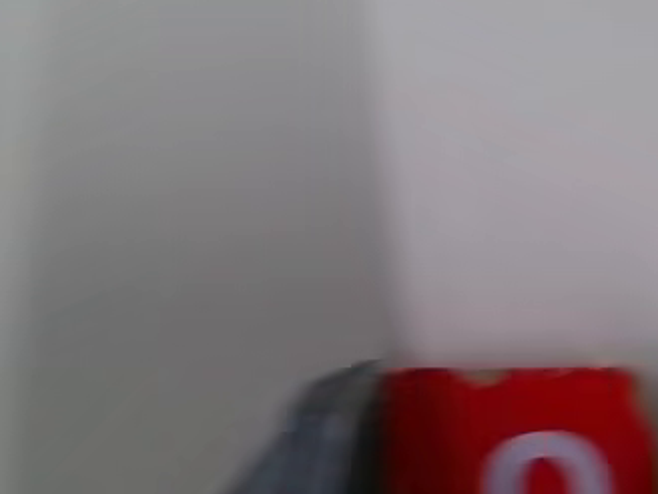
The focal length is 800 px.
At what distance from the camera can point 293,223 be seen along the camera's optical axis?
0.111 m

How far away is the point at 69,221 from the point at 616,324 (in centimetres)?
7.6

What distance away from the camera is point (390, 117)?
0.117m

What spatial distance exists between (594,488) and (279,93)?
71 millimetres

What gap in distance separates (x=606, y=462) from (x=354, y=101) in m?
0.062

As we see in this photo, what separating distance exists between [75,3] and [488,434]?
9.2 cm

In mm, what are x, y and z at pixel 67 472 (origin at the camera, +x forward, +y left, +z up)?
(99, 33, -28)

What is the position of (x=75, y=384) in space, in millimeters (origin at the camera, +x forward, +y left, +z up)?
(105, 33, -18)

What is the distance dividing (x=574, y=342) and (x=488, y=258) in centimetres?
1.6

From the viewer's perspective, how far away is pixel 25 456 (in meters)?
0.101

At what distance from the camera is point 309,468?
7.4 centimetres

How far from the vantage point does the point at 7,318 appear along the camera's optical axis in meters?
0.110

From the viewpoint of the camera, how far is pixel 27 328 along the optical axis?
0.109m

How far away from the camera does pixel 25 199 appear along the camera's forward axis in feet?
0.386

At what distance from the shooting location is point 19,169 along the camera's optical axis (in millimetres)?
120

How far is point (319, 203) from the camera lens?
4.39 inches

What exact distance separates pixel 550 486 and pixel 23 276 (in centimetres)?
7.5

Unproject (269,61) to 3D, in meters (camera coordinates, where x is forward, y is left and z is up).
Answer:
(0.123, 0.008, 0.027)
